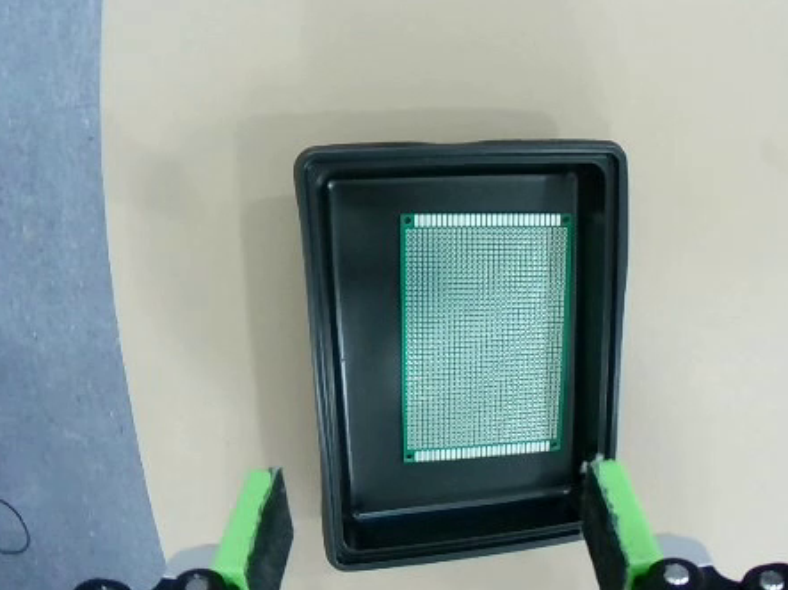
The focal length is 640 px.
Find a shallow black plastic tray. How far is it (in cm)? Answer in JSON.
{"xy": [390, 512], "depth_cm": 30.6}
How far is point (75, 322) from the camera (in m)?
1.09
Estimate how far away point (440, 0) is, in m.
0.27
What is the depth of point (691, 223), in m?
0.31
